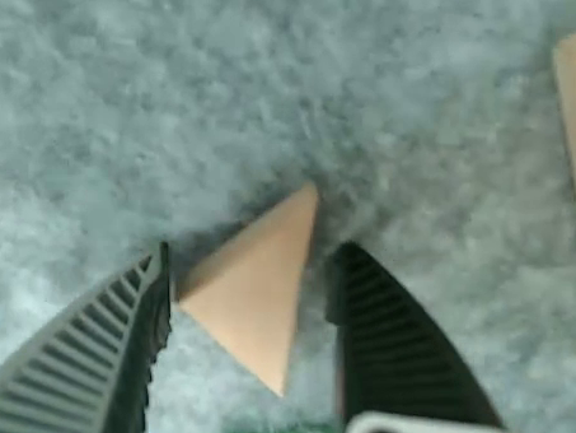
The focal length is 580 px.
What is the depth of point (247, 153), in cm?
10.3
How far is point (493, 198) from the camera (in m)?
0.111
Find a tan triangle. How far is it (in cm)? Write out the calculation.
Position in the image: (254, 284)
Opposite edges: (190, 270), (299, 290)
Size in the image = sqrt((299 - 190)^2 + (290 - 270)^2) = 111 px
True size ≈ 2.1 cm
Depth = focal length * true size / size in the image = 580 * 2.1 / 111 = 11.0 cm
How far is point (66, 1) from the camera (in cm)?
8.8
